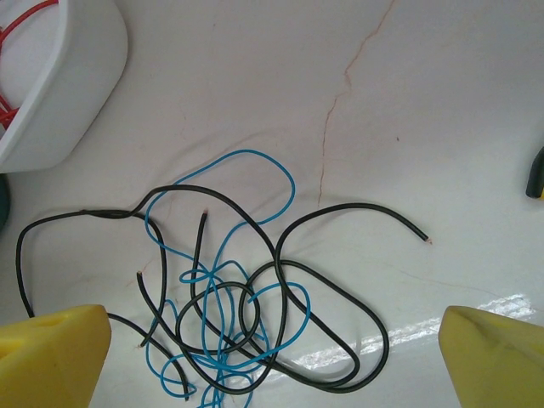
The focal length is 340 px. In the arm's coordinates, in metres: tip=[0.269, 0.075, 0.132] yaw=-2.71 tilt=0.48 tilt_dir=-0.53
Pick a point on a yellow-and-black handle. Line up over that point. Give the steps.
Yellow-and-black handle: at (535, 186)
Going straight down, the gripper lands at: (328, 243)
Gap right in the image ~ 0.102 m
Gap up in the image ~ 0.037 m
Image right, in the arm's axes = (cos(yaw), sin(yaw)) = (cos(-2.71), sin(-2.71)) = (-0.908, -0.418)
Image up, in the arm's axes = (-sin(yaw), cos(yaw)) = (0.418, -0.908)
Move = gap right * image right + gap up * image up = 0.102 * (-0.908, -0.418) + 0.037 * (0.418, -0.908) = (-0.077, -0.076) m
Goal = tip + move = (0.269, 0.075) + (-0.077, -0.076) = (0.192, -0.001) m
Distance to move = sqrt((-0.077)**2 + (-0.076)**2) = 0.108 m
Lined up before the move (within 0.02 m)? 0.108 >= 0.02, so no
